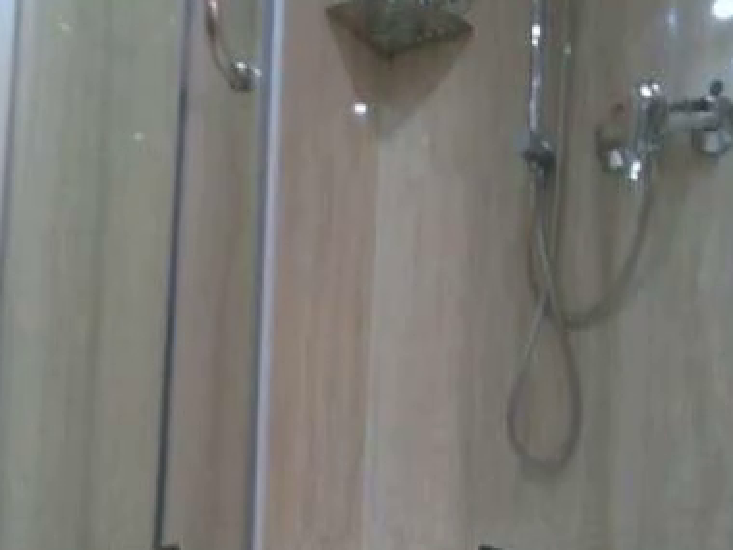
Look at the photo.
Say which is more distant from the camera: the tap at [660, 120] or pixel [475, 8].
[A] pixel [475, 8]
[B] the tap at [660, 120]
[A]
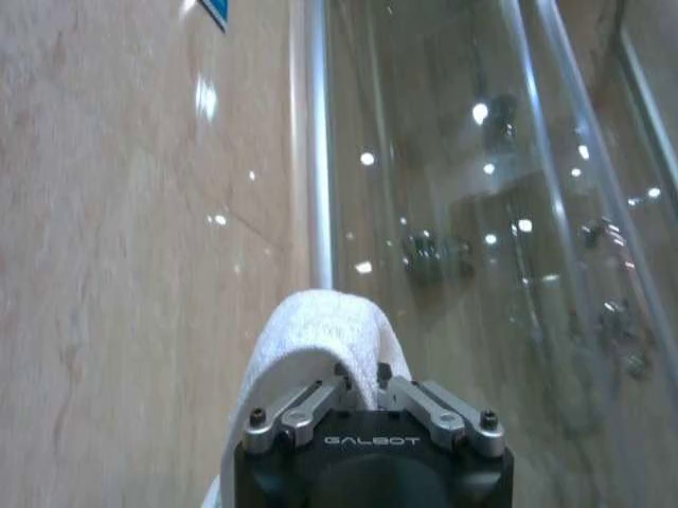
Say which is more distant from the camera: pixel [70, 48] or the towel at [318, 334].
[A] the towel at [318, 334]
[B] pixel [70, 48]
[B]
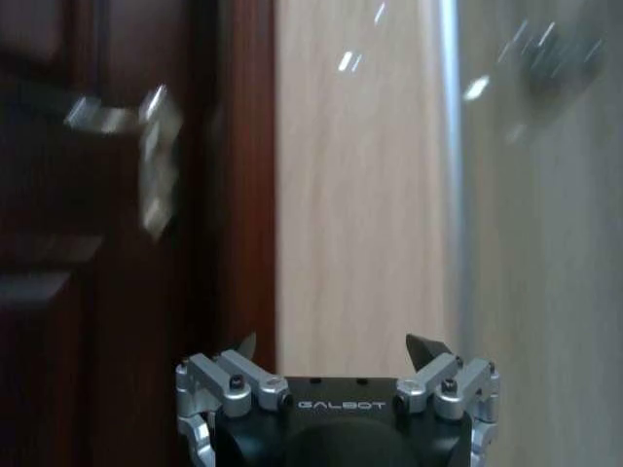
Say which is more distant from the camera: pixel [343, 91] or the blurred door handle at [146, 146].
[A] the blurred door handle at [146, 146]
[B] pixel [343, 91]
[B]
